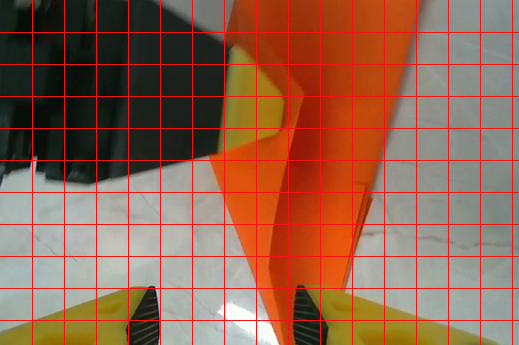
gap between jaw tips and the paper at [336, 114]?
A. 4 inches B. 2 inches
A
